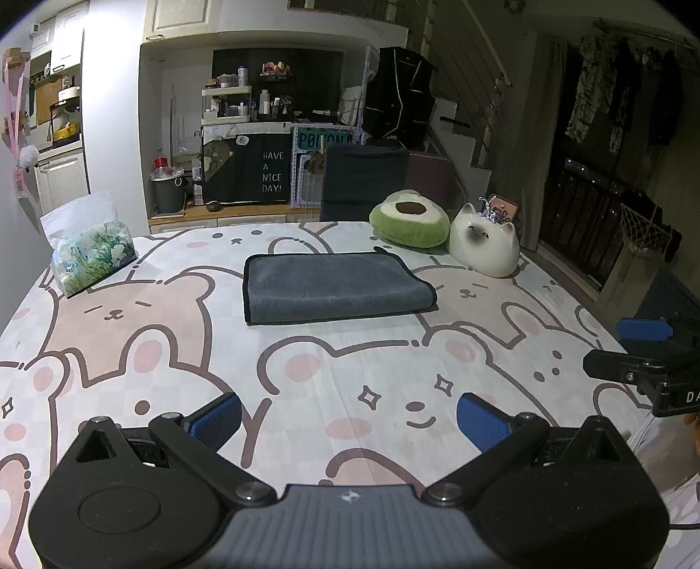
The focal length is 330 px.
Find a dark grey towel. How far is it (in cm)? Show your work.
Pixel: (295, 287)
Edges: (242, 291), (420, 280)
Size in the image = √((420 − 242)² + (291 − 280)²) = 178 px
Physical size ≈ 29.5 cm
Depth = focal length × physical size / size in the image = 330 × 29.5 / 178 = 54.7 cm
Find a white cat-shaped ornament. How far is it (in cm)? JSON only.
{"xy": [487, 245], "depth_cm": 62.0}
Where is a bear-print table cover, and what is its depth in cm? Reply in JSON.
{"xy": [346, 402], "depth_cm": 36.7}
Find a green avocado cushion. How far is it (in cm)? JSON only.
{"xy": [407, 218], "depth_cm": 65.1}
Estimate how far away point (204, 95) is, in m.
1.56
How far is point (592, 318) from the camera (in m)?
0.58
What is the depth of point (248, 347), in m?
0.41
